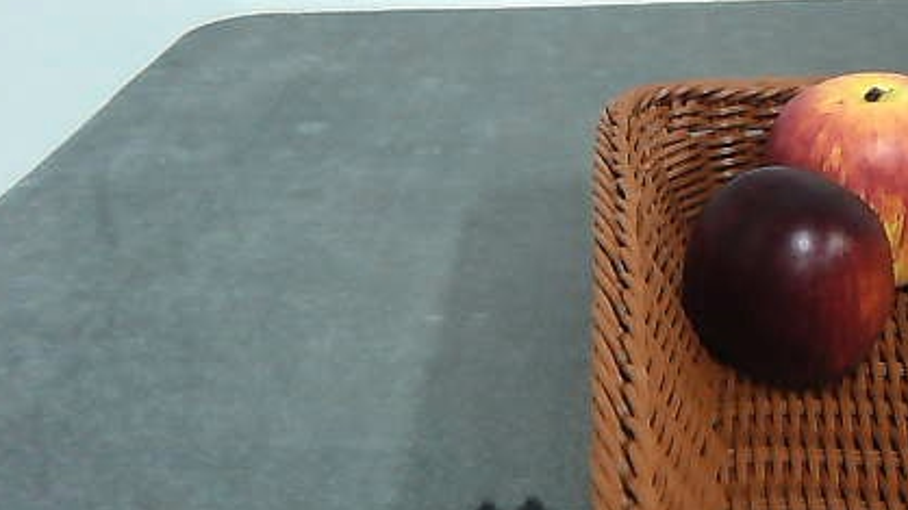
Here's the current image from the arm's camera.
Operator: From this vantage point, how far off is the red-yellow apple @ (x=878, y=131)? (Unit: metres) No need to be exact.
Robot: About 0.32 metres.
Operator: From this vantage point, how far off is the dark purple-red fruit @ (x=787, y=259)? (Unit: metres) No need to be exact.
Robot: About 0.29 metres.
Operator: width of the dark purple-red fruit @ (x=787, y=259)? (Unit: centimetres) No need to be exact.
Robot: The dark purple-red fruit @ (x=787, y=259): about 6 centimetres.
